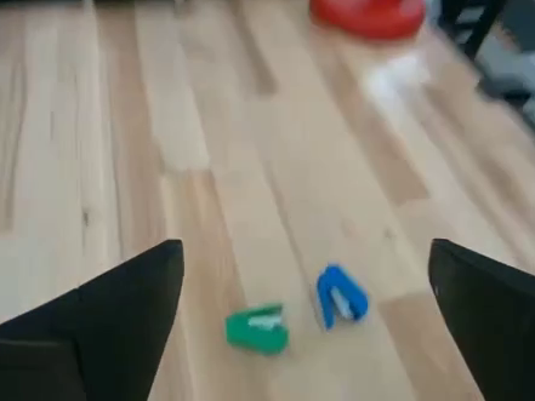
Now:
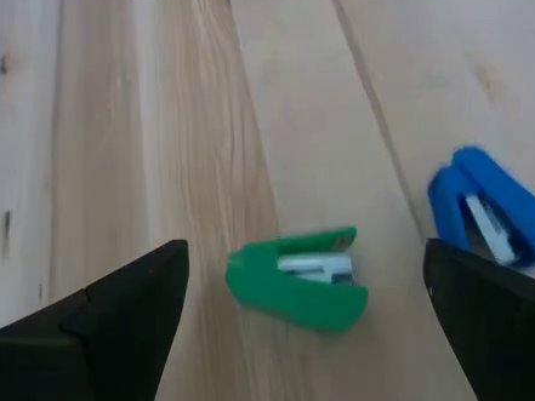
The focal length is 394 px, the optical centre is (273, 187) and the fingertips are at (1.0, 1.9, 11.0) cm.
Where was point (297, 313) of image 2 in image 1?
[257, 345]
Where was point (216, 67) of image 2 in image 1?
[210, 223]
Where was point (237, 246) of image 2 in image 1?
[227, 314]
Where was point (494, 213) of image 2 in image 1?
[343, 295]
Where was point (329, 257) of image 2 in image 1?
[271, 317]
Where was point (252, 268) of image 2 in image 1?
[236, 325]
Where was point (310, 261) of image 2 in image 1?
[262, 319]
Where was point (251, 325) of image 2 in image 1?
[235, 355]
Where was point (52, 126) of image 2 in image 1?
[120, 257]
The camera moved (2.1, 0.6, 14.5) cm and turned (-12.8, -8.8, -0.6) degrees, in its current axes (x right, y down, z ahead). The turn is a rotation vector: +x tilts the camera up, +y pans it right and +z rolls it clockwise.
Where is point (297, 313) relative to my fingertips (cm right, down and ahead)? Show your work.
Same point in image 1: (257, 345)
Lens distortion: small
With the camera's turn undone = (257, 345) rotated by (12.8, 8.8, 0.6) degrees = (316, 250)
Shift in y = 250 − 313 = -63 px
Pixels from centre = 250 − 187 = 63 px
Depth = (focal length × move down − pixels from centre × move ahead) ÷ shift = (394 × 0.6 − 63 × 14.5) ÷ (-63) = (236.4 − 913.5) ÷ (-63) = -677.1 ÷ (-63) = 10.7 cm
Right of the camera = (x − centre x) × depth ÷ focal length = (297 − 273) × 10.7 ÷ 394 = 0.7 cm
Down from the camera = (y − centre y) × depth ÷ focal length = (313 − 187) × 10.7 ÷ 394 = 3.4 cm
From the fingertips = (right, down, depth) − fingertips = (0.7, 3.4, 10.7) − (1.0, 1.9, 11.0) = (-0.3, 1.5, -0.3) cm
Between the fingers? maybe
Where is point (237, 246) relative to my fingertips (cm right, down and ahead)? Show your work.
Same point in image 1: (227, 314)
Lens distortion: small
With the camera's turn undone = (227, 314) rotated by (12.8, 8.8, 0.6) degrees = (288, 221)
Shift in x = 288 − 237 = 51 px
Pixels from centre = 288 − 273 = 15 px
Depth = (focal length × move right − pixels from centre × move ahead) ÷ shift = (394 × 2.1 − 15 × 14.5) ÷ 51 = (827.4 − 217.5) ÷ 51 = 609.9 ÷ 51 = 12.0 cm
Right of the camera = (x − centre x) × depth ÷ focal length = (237 − 273) × 12.0 ÷ 394 = -1.1 cm
Down from the camera = (y − centre y) × depth ÷ focal length = (246 − 187) × 12.0 ÷ 394 = 1.8 cm
From the fingertips = (right, down, depth) − fingertips = (-1.1, 1.8, 12.0) − (1.0, 1.9, 11.0) = (-2.1, -0.1, 1.0) cm
Between the fingers? maybe
